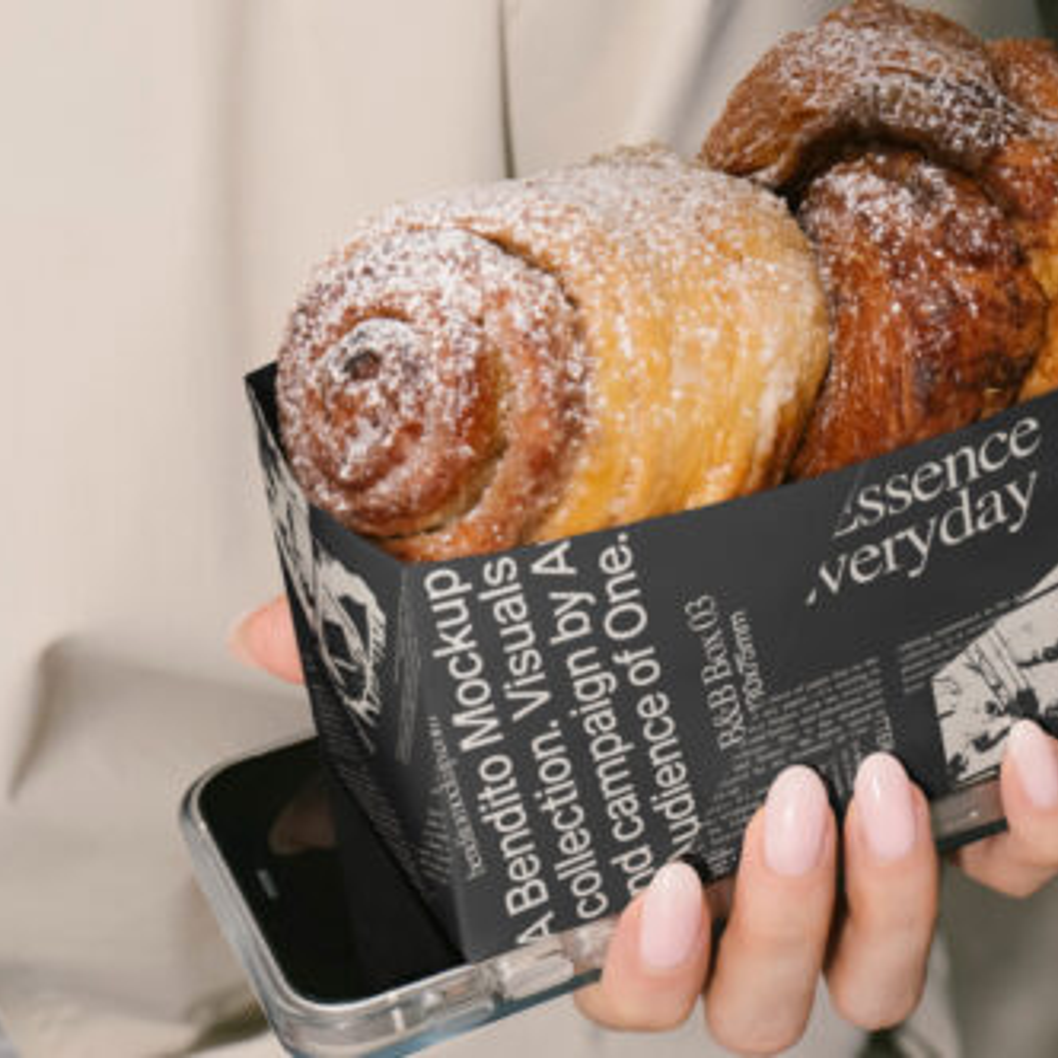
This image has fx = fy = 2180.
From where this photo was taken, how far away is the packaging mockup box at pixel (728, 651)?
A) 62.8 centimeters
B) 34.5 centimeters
B
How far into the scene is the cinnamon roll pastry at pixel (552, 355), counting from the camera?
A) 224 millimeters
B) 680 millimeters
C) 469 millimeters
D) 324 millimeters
D
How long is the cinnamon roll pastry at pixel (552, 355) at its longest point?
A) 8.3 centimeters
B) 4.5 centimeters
A
